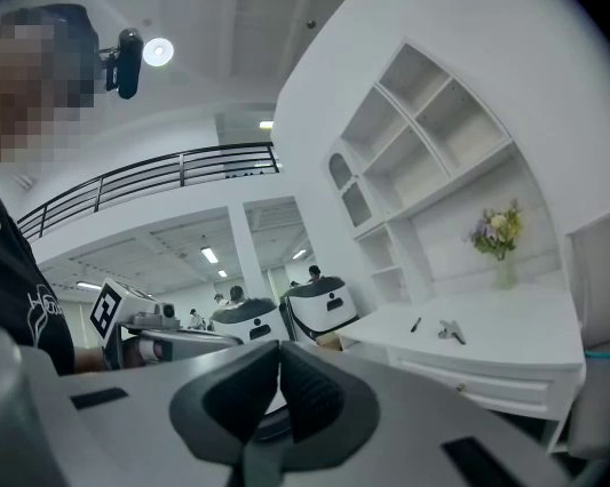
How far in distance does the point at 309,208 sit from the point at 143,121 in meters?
3.789

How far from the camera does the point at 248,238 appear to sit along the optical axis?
6.902ft

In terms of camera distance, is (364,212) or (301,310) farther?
(301,310)

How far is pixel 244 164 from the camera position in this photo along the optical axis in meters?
2.730

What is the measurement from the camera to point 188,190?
78.54 inches

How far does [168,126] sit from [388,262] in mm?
4400

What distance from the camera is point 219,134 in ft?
10.162

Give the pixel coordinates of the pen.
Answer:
[417, 324]

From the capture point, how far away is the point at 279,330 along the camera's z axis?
120.3 cm

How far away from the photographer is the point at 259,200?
233.9cm

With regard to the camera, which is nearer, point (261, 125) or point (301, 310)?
point (301, 310)

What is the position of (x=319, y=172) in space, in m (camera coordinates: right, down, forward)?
(0.174, -0.792, 1.857)

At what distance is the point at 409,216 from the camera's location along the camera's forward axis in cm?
100.1

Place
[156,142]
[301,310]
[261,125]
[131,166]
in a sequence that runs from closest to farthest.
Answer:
[301,310] → [131,166] → [156,142] → [261,125]

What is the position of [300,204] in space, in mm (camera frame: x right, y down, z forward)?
(-61, -572, 2470)

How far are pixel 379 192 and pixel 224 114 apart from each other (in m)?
3.807

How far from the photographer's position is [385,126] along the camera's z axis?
39.40 inches

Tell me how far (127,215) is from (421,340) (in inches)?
119.40
